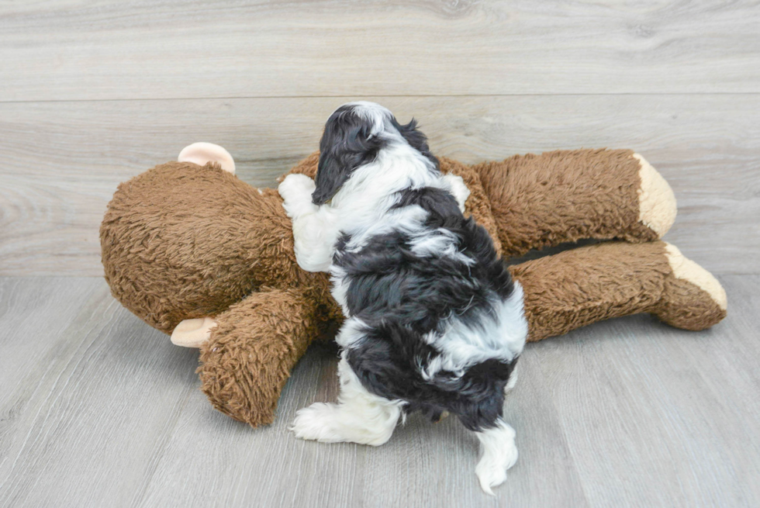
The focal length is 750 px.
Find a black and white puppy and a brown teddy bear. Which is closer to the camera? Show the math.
Black and white puppy: pixel (405, 288), depth ≈ 61.5 cm
Brown teddy bear: pixel (281, 306), depth ≈ 69.4 cm
Compare the depths: 61.5 < 69.4
Closer to the camera: black and white puppy
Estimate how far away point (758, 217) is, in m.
0.87
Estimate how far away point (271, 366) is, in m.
0.67
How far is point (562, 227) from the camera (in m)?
0.78
